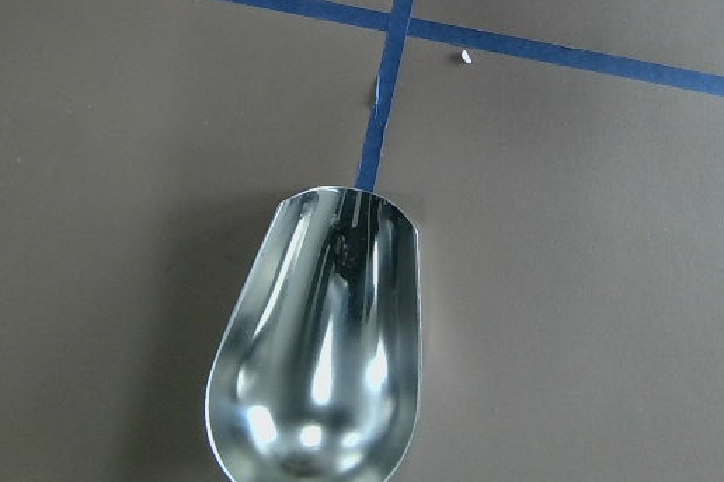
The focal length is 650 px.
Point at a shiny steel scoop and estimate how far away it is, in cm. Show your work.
Location: (316, 367)
Edges: (223, 336), (418, 336)
Size in the image = 418 - 223 = 195 px
Real size ≈ 9.3 cm
Depth = focal length · real size / size in the image = 650 · 9.3 / 195 = 31.0 cm
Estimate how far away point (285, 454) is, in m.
0.306
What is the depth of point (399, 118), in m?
0.340
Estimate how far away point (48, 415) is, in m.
0.340
